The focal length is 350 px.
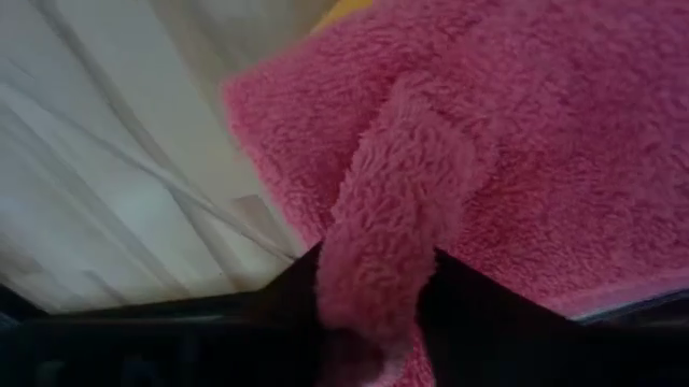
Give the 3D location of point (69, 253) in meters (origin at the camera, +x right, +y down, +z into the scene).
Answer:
(-0.211, 0.043, 0.262)

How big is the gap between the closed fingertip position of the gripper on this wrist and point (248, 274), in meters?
0.183

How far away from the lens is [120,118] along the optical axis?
7.24 inches

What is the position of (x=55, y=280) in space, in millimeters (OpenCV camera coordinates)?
(-243, 70, 287)

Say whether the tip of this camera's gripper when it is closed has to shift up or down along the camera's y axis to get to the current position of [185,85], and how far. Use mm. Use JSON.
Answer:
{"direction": "up", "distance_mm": 74}

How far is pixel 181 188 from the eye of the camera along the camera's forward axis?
0.213 meters

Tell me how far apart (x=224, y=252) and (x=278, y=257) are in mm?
39

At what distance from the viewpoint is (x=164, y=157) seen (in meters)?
0.199

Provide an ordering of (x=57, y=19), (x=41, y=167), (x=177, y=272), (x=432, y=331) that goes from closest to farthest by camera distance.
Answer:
(x=432, y=331) < (x=57, y=19) < (x=41, y=167) < (x=177, y=272)

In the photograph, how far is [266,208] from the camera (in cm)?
21.9

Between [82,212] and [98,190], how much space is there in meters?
0.028

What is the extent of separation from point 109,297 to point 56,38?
0.226 metres

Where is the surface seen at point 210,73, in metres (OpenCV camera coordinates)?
(-0.065, -0.059, 0.165)

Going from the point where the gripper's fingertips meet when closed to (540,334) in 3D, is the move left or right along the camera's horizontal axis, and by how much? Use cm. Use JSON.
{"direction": "right", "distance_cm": 1.8}

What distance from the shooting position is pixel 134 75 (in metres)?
0.168

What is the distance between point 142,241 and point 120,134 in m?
0.090

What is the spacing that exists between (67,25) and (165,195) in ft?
0.326

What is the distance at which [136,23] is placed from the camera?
0.500ft

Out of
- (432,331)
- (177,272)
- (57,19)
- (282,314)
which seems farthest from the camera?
(177,272)

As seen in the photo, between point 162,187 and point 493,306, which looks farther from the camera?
point 162,187

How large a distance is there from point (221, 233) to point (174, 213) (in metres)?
0.032

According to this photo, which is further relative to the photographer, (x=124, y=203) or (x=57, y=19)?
(x=124, y=203)

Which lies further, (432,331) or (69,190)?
(69,190)

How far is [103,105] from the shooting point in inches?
7.07

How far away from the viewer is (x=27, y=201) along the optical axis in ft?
0.749

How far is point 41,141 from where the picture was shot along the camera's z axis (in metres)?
0.197

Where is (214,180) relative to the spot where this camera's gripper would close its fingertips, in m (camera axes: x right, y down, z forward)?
(-0.089, -0.029, 0.098)
